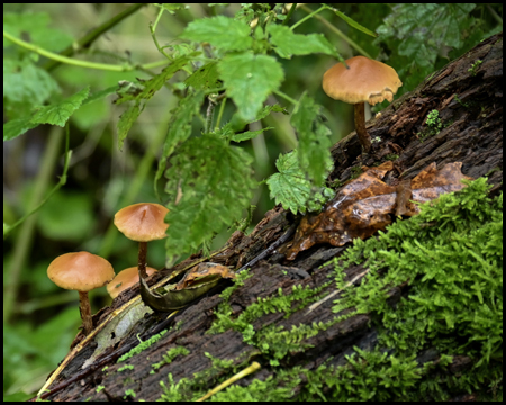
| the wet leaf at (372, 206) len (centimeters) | 8.2 |
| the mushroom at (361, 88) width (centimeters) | 3.3 |
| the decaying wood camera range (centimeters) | 28.5 |
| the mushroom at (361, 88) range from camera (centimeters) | 29.8 |
